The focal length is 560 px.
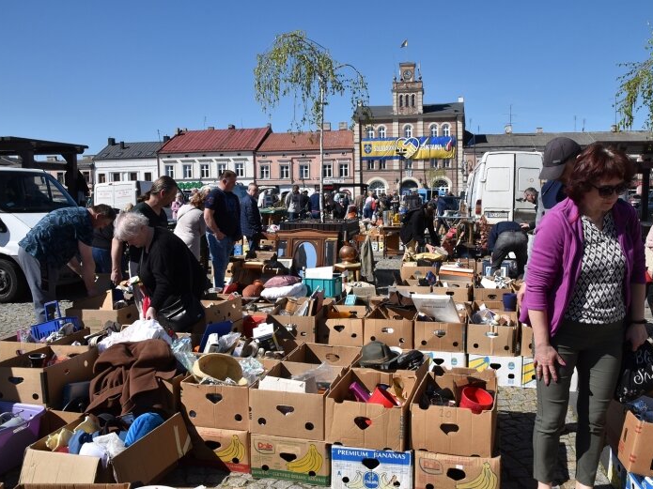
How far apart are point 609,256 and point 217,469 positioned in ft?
8.48

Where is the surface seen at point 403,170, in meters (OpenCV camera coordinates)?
(8.12, -7.82, 58.84)

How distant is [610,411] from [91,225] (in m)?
4.73

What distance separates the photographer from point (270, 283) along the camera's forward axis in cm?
708

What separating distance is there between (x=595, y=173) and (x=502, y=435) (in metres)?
2.22

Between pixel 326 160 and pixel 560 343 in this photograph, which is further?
pixel 326 160

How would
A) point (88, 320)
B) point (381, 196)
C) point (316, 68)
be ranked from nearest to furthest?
point (88, 320)
point (316, 68)
point (381, 196)

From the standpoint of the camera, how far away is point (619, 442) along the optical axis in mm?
3009

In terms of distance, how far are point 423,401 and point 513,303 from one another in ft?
9.43

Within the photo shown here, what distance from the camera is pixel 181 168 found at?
61.0 meters

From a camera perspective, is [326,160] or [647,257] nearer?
[647,257]

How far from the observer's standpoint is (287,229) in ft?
32.7

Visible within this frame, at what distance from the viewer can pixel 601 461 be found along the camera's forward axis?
334 centimetres

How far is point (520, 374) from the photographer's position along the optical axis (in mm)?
4789

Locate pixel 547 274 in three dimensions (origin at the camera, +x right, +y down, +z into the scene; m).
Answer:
(1.00, 0.14, 2.52)

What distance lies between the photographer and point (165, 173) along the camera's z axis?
61712 mm

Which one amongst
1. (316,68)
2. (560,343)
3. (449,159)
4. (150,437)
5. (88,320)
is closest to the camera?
(560,343)

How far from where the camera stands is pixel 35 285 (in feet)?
18.0

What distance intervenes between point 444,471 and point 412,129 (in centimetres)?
6234

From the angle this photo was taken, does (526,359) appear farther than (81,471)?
Yes

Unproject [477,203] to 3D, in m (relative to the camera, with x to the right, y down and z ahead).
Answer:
(3.78, -1.03, 13.90)

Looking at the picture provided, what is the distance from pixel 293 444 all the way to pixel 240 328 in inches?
75.5

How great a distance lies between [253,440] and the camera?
11.2ft
